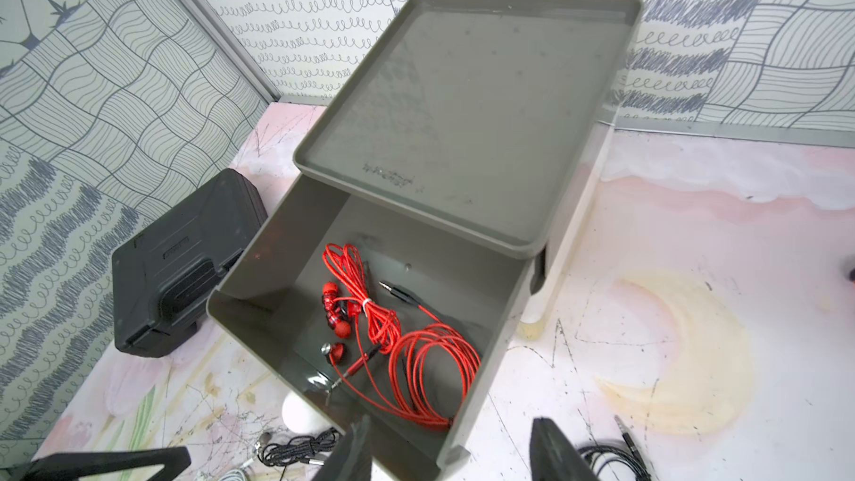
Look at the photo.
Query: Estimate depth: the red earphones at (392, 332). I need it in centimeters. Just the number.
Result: 22.4
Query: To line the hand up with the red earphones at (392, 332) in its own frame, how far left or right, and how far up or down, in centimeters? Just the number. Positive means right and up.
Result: [-4.2, -5.7]
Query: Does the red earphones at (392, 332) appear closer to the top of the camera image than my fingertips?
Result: yes
